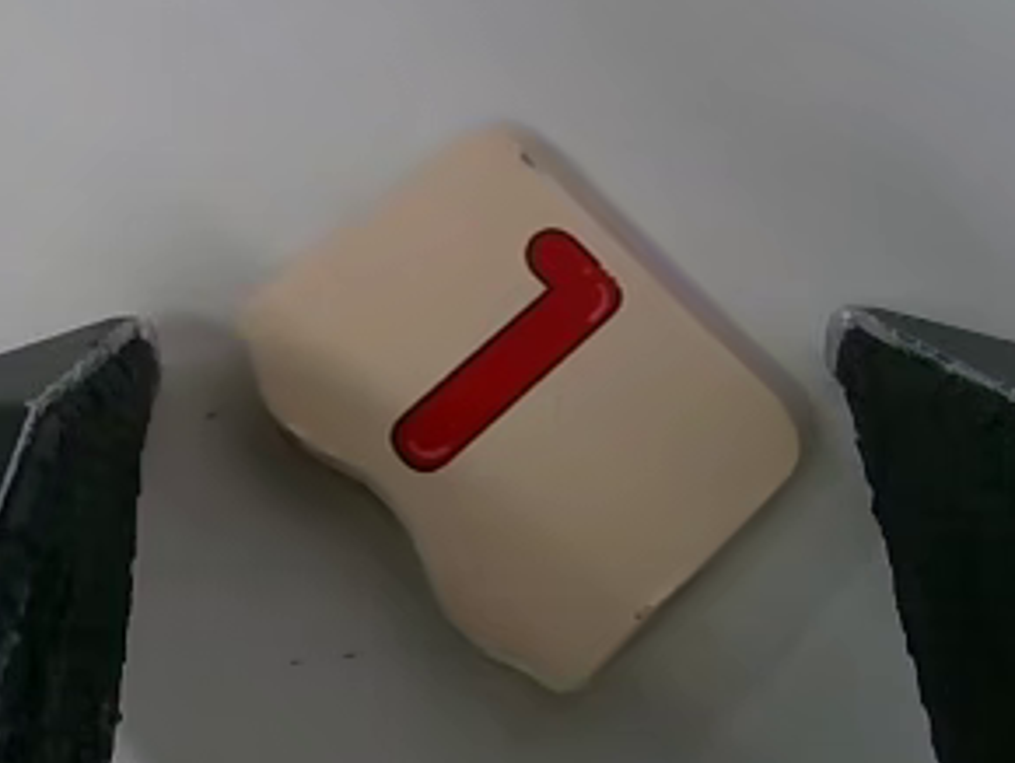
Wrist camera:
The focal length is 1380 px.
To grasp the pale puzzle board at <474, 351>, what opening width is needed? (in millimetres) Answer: Probably around 36 mm.
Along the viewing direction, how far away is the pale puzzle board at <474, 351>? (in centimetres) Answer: 10.2 cm, roughly.
